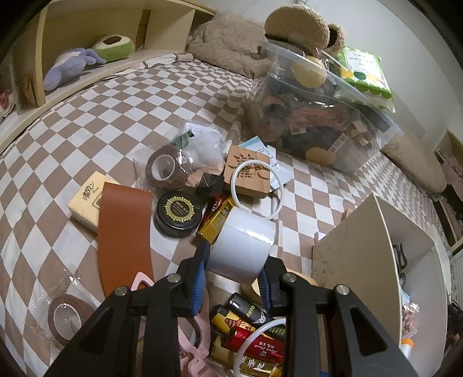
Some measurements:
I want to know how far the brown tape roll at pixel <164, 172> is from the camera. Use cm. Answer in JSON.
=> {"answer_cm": 18.2}
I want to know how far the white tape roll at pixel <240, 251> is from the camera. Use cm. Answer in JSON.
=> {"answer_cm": 9.0}
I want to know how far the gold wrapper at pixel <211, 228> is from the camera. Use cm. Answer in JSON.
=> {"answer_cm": 17.8}
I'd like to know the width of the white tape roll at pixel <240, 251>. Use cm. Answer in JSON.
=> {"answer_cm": 2.9}
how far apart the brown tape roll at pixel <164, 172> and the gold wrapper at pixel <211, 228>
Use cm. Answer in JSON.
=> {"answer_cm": 7.8}
